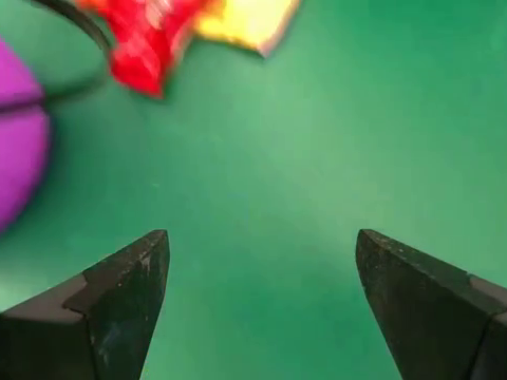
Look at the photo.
Operator: I'm trying to aim at the yellow candy seen at (x=244, y=22) — tell me the sideways and up/down shift. [m] Format: JSON Positive means right and down.
Robot: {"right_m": -0.004, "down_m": -0.076}
Operator: Along the approach axis only, how far from the fingertips to the yellow candy seen at (x=244, y=22), in m? Format: JSON
Robot: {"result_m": 0.128}
